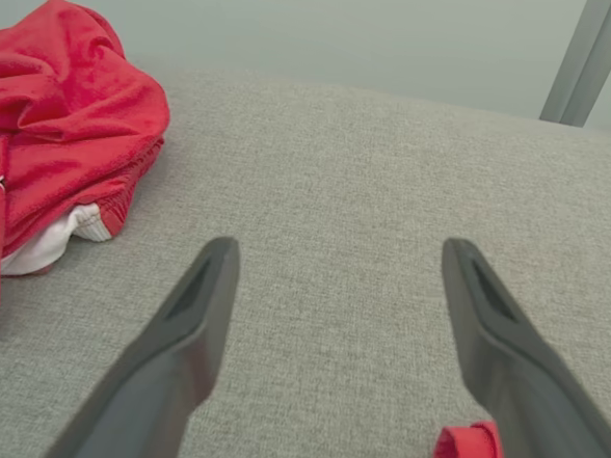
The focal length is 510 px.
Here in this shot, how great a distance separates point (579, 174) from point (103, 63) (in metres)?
0.290

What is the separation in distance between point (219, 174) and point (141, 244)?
0.212 feet

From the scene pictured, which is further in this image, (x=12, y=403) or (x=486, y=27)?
(x=486, y=27)

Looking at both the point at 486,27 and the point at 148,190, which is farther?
the point at 486,27

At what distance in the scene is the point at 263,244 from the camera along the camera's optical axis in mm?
239

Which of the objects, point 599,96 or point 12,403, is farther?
point 599,96

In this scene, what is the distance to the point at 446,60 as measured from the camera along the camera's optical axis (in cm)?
68.1

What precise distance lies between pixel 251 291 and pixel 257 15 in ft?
1.795

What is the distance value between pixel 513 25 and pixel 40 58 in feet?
1.914

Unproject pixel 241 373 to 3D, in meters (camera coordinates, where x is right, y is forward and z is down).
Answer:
(-0.024, 0.188, 0.053)

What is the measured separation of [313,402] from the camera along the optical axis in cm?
18.2

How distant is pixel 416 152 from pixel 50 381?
23.5 centimetres

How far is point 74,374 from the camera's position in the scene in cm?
18.2

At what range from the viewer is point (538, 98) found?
2.284 ft

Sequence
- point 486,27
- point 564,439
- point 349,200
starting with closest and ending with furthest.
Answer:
point 564,439 < point 349,200 < point 486,27

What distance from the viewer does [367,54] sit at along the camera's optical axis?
68.6 cm

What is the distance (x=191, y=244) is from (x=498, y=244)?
5.95 inches

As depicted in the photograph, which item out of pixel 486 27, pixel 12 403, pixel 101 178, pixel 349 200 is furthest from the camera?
pixel 486 27

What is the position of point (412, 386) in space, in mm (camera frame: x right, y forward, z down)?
(40, 190, 59)

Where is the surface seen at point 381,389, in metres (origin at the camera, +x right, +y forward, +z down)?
(0.028, 0.187, 0.060)

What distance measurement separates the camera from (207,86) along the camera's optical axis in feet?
1.189

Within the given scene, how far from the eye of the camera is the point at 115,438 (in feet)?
0.221

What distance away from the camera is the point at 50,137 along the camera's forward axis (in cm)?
22.8
